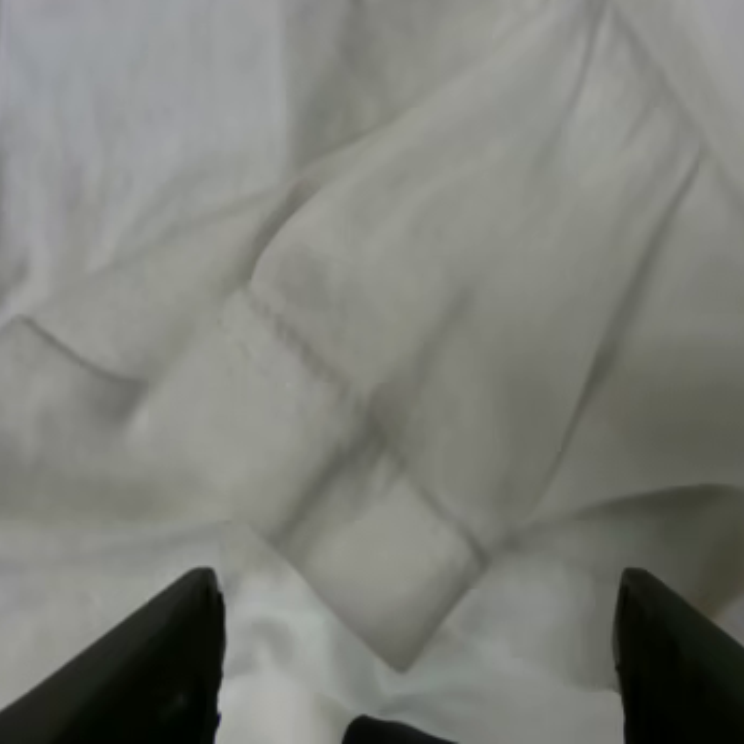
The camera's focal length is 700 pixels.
For alignment with the white cloth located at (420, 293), how should the TCP move sideways and vertically in the tool frame? In inches, please.
Right by 0.0 inches / up by 0.9 inches.

If the gripper moves 1 inch in the direction it points, is it still short of the white cloth, or not? (yes/no)
Yes.

